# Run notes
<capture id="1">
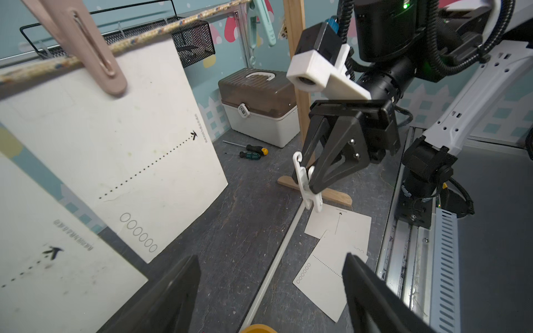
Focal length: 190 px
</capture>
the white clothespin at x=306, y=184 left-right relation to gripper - right
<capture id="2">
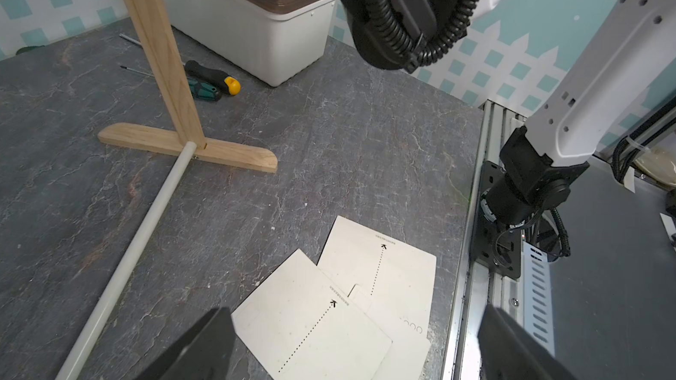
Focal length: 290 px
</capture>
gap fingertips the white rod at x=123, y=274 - 281 millimeters
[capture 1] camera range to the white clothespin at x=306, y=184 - 192 millimeters
